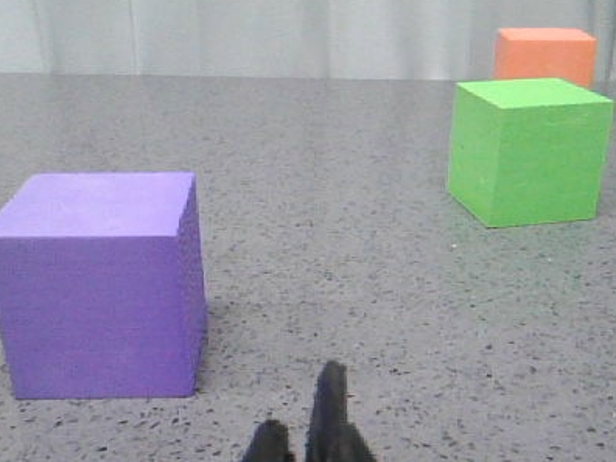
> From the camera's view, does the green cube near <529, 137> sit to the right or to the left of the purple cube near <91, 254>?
Right.
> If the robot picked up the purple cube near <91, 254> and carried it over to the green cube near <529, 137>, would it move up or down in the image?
Up.
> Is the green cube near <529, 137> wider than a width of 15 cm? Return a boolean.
False
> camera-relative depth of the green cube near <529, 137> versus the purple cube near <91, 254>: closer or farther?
Farther.
